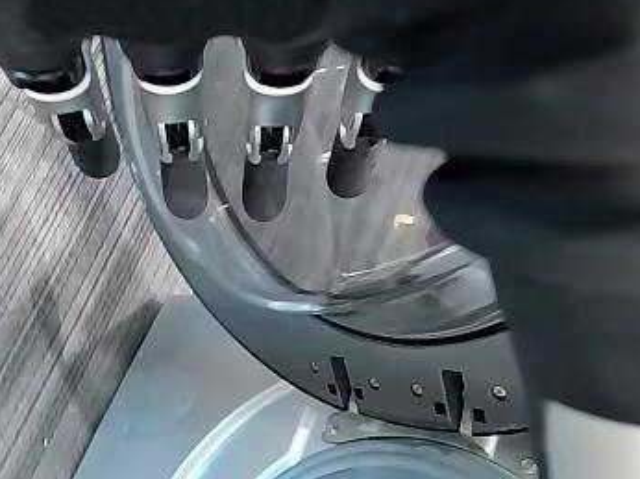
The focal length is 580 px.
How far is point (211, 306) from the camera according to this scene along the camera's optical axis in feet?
1.456

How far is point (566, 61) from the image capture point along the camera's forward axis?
50 millimetres

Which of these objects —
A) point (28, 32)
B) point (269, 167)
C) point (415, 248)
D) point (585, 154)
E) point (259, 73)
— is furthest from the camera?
point (415, 248)

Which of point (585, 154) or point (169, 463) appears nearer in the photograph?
point (585, 154)

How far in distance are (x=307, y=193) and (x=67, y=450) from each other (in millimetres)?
431

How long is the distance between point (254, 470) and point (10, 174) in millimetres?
388

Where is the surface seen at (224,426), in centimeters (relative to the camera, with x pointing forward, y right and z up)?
(47.3, -8.1, -16.0)

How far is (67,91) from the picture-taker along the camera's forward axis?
0.126 m

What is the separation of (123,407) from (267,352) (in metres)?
0.239

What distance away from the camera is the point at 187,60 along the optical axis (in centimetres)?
12.0

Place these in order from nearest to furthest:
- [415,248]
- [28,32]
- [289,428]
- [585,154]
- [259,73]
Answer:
[585,154], [28,32], [259,73], [415,248], [289,428]

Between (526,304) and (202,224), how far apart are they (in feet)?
1.184

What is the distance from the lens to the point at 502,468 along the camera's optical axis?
14.10 inches

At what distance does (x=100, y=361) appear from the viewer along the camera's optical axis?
61.9 centimetres

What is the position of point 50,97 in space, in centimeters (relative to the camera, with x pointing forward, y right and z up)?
(12.9, -6.1, 3.2)

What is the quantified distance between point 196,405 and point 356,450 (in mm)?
168

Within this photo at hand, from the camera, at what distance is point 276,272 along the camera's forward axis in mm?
395

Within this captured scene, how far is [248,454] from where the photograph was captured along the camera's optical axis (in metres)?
0.452

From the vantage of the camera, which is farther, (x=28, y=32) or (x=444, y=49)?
(x=28, y=32)

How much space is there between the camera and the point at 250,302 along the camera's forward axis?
0.418 m

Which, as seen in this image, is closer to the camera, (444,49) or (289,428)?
(444,49)

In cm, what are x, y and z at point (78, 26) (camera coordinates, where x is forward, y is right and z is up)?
(8.0, -3.3, 2.9)

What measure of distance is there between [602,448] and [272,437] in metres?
0.415
